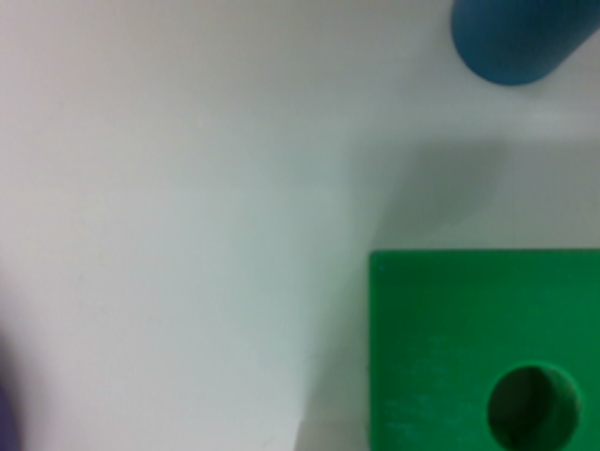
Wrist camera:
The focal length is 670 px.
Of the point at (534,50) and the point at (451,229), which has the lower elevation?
point at (451,229)
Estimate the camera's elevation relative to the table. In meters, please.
0.153
